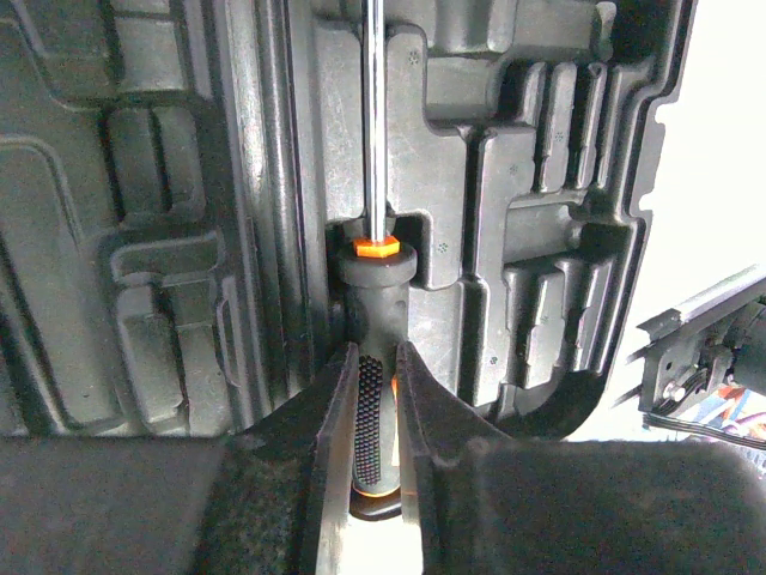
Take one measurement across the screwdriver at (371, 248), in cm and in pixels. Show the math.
True span ~ 2.0 cm
Edges: (342, 248), (412, 248)
Span in the image = 412 - 342 = 70 px
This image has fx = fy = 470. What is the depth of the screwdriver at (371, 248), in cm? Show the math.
Depth = focal length * true span / span in the image = 470 * 2.0 / 70 = 13.4 cm
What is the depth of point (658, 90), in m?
0.171
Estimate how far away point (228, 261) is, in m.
0.122
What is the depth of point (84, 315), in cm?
11.9
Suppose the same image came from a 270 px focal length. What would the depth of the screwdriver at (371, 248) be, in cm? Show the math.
Depth = focal length * true span / span in the image = 270 * 2.0 / 70 = 7.7 cm
